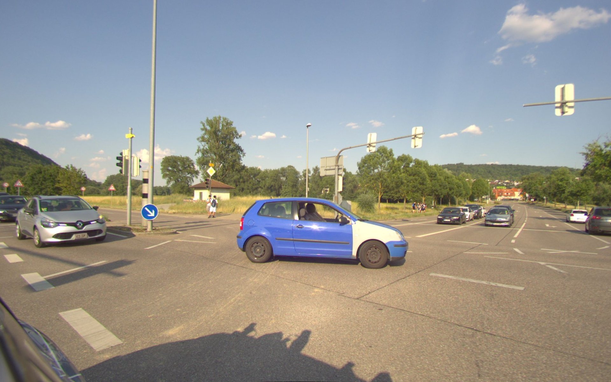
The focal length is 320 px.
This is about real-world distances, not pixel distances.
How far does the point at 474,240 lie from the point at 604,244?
4.58 m

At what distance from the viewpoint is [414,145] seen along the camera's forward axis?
20.7 m

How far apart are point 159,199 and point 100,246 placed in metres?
63.8

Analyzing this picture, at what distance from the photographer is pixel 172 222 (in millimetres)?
20141

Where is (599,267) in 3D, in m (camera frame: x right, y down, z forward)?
(6.82, 1.72, 7.26)

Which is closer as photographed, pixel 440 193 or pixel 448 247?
pixel 448 247

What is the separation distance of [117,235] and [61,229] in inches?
96.1

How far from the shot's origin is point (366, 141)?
23085 mm

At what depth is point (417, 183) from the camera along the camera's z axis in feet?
156

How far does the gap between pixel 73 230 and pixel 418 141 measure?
18.7 m

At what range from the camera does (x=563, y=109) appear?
45.8 feet

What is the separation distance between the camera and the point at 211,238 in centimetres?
1162

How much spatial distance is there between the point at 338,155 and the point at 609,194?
38025mm

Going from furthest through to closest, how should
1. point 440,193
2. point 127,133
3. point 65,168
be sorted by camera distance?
point 65,168 → point 440,193 → point 127,133

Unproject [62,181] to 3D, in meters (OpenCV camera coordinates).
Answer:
(-58.84, -1.93, 78.56)

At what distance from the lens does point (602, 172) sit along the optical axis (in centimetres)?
2921

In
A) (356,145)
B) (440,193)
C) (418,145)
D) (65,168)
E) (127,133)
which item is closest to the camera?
(127,133)

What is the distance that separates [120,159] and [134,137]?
1186 mm

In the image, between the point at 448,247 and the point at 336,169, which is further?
the point at 336,169

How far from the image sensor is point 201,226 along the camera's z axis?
56.0ft

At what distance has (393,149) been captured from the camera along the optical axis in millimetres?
41609

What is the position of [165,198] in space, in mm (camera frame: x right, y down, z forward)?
(-31096, 1933, 72751)

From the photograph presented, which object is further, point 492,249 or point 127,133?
point 127,133
